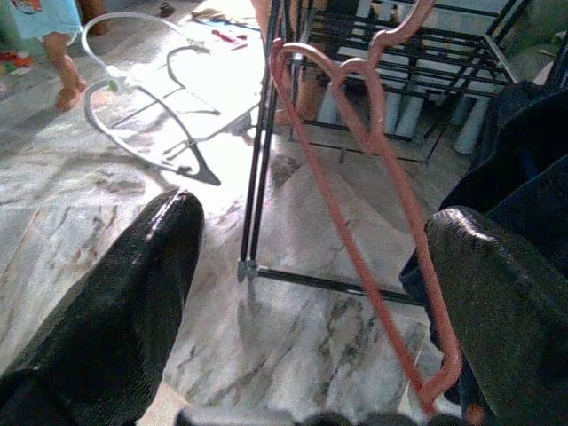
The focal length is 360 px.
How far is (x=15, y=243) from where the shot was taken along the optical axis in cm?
95.2

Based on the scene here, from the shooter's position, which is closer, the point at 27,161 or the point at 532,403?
the point at 532,403

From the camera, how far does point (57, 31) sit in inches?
48.53

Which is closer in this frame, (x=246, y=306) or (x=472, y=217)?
(x=472, y=217)

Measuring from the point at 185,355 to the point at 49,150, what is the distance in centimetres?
87.6

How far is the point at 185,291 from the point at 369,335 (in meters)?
0.86

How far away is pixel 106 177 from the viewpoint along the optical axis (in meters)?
1.15

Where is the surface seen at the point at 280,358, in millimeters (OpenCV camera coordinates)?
(-9, 334, 818)

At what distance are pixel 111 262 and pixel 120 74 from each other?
1157 mm

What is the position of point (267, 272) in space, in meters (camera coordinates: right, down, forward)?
(-0.043, 0.157, 0.908)

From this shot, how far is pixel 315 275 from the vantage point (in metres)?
0.98

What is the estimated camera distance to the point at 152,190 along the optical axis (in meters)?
1.13

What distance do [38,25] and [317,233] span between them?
1.16m

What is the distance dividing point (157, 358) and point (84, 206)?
113.6 cm

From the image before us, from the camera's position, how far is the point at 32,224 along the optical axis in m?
1.00

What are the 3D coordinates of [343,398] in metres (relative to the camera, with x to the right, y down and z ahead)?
(0.124, 0.403, 0.772)

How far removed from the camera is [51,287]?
877 millimetres

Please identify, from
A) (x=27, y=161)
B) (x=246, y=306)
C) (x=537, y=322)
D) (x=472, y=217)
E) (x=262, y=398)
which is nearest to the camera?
(x=537, y=322)

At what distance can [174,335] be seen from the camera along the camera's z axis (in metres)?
0.09

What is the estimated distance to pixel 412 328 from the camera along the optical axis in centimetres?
89.8

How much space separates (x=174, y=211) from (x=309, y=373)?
80.5 centimetres

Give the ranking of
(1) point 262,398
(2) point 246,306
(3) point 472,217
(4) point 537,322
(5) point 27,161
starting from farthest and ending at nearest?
(5) point 27,161 > (2) point 246,306 > (1) point 262,398 > (3) point 472,217 > (4) point 537,322

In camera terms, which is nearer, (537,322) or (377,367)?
(537,322)
